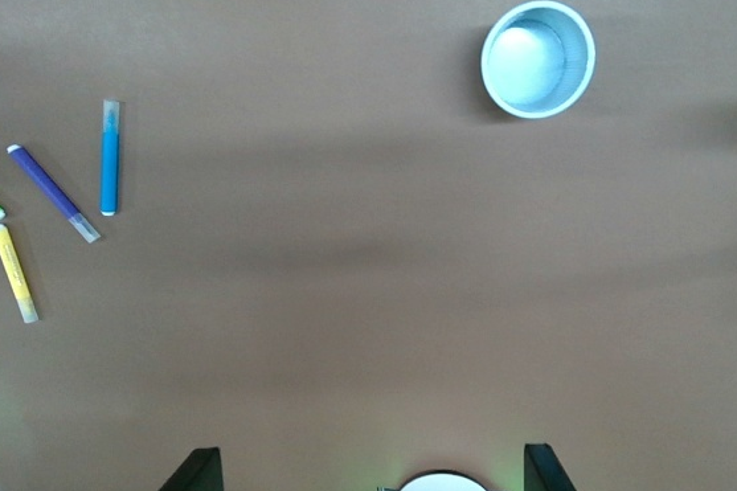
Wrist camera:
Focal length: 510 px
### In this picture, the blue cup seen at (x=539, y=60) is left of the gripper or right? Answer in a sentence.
For the blue cup seen at (x=539, y=60), it's right.

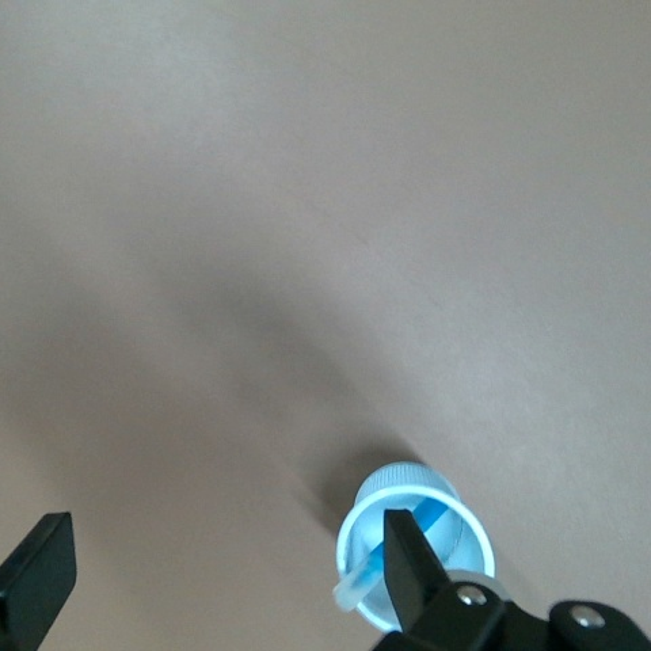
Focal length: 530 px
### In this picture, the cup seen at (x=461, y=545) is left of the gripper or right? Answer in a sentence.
For the cup seen at (x=461, y=545), it's right.

